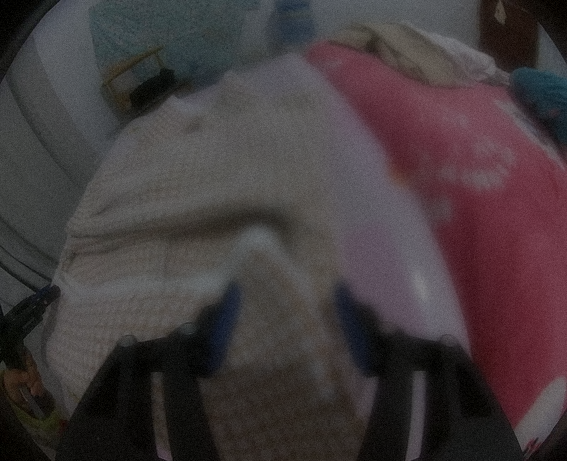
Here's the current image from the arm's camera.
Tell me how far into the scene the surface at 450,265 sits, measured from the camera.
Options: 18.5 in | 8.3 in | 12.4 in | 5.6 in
5.6 in
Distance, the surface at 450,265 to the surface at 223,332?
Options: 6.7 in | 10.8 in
6.7 in
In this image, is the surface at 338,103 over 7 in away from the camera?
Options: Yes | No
Yes
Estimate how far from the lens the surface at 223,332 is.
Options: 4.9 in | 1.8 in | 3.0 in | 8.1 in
3.0 in
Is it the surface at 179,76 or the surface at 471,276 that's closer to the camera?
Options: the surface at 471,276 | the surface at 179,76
the surface at 471,276
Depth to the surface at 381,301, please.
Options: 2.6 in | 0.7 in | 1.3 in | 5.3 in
5.3 in
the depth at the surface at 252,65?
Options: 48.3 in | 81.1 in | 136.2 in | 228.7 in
48.3 in
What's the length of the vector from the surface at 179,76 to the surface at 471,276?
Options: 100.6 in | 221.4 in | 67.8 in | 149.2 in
67.8 in
